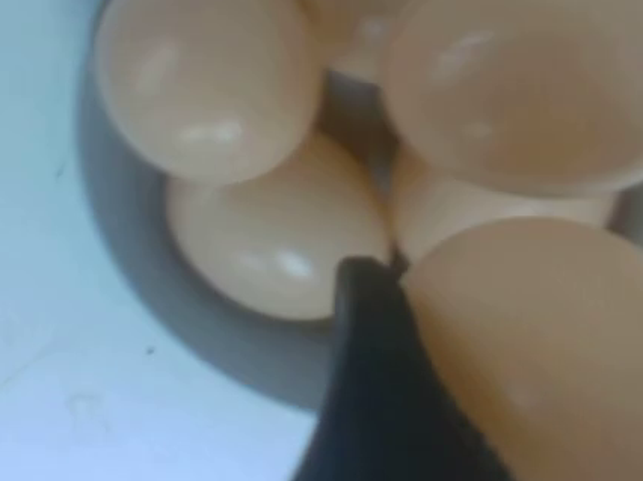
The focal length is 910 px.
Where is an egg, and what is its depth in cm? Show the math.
Location: (209, 68)
Endpoints: (105, 101), (308, 33)
Apparent size = √((308 − 105)² + (101 − 33)²) = 214 px
True size ≈ 4.1 cm
Distance = focal length × true size / apparent size = 910 × 4.1 / 214 = 17.4 cm
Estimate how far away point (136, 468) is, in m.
0.258
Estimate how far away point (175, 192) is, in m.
0.193
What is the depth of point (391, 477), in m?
0.067
